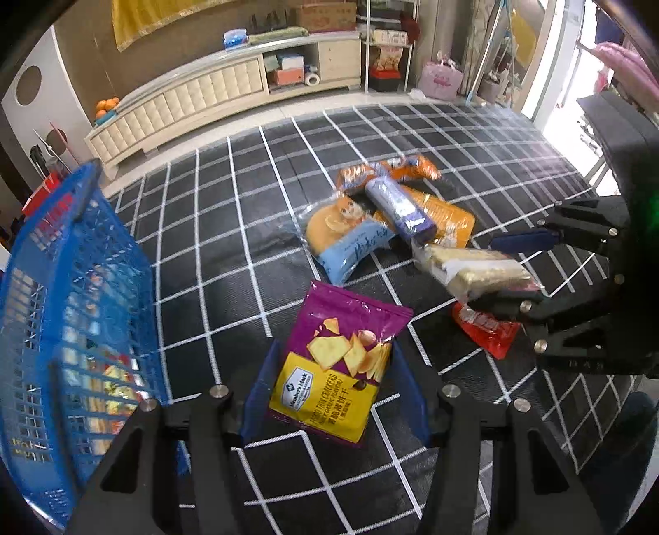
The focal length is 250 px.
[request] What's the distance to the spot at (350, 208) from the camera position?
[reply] It's roughly 203 millimeters from the lens.
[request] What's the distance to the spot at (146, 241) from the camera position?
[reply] It's roughly 234 millimeters from the lens.
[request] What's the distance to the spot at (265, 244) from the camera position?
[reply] It's roughly 222 millimeters from the lens.
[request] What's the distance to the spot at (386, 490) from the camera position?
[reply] It's roughly 126 millimeters from the lens.
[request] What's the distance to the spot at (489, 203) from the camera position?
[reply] It's roughly 243 millimeters from the lens.
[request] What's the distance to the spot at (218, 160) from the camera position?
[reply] It's roughly 293 millimeters from the lens.
